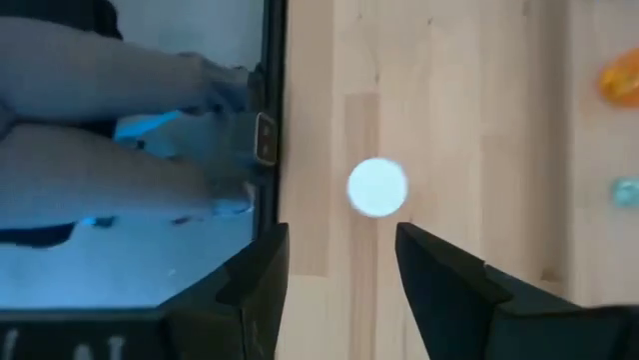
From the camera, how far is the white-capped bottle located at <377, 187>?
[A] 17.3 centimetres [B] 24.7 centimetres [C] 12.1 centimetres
B
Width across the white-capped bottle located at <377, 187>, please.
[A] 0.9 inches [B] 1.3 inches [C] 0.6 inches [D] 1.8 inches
D
